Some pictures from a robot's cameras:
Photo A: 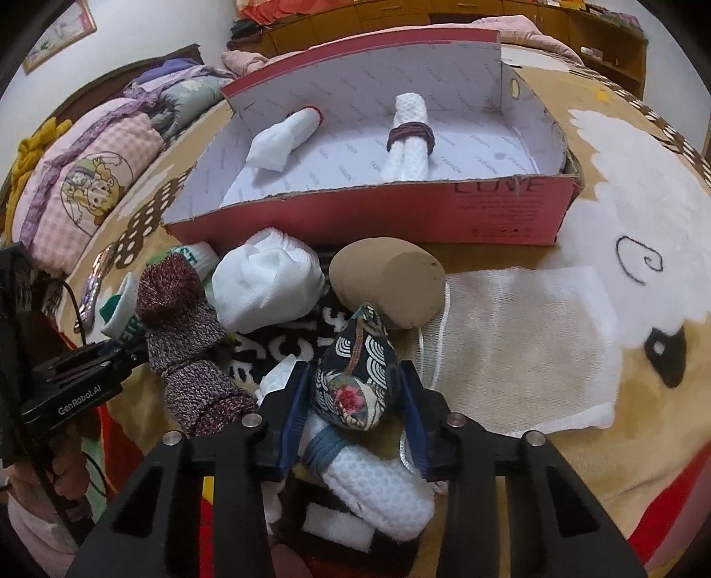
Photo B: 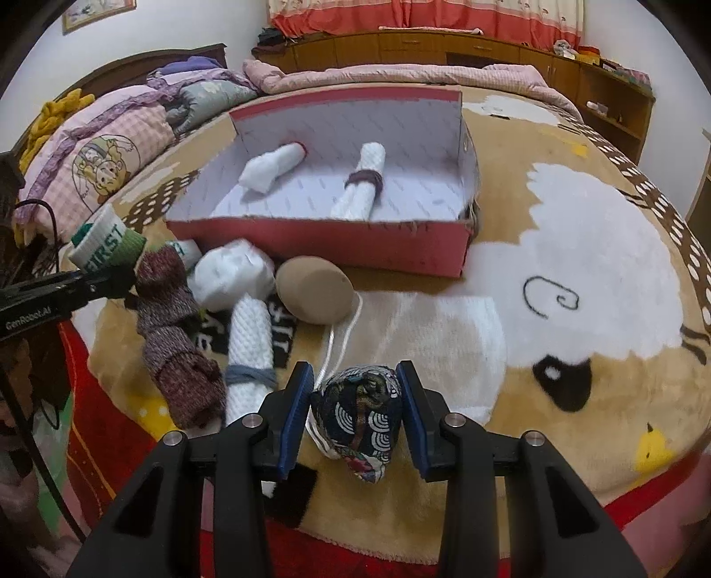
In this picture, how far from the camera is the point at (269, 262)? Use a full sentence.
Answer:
The depth of the point at (269, 262) is 0.195 m.
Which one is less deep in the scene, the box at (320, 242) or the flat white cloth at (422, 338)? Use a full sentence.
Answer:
Between the box at (320, 242) and the flat white cloth at (422, 338), the lens is nearest to the flat white cloth.
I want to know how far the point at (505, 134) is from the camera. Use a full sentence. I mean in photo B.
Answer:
From the lens, the point at (505, 134) is about 0.365 m away.
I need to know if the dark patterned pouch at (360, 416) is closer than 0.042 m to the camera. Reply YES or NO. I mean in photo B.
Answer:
NO
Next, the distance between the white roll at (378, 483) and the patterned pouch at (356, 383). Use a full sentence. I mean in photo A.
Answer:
The vector from the white roll at (378, 483) to the patterned pouch at (356, 383) has a length of 0.044 m.
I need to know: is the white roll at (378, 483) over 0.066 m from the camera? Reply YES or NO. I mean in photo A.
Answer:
YES
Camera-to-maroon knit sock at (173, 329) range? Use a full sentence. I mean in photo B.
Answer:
Along the camera's viewing axis, the maroon knit sock at (173, 329) is 0.161 m out.
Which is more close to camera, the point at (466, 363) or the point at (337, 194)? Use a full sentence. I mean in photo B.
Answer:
Between the point at (466, 363) and the point at (337, 194), the one more in the foreground is the point at (466, 363).
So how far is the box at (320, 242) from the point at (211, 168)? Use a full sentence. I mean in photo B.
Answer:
Measured in 3D, the distance from the box at (320, 242) to the point at (211, 168) is 0.202 m.
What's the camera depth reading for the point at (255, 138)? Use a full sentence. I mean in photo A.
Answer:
The camera is separated from the point at (255, 138) by 0.207 m.
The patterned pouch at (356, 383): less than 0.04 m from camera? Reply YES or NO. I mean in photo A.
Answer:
NO
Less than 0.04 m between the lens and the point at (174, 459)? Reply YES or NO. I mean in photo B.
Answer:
NO
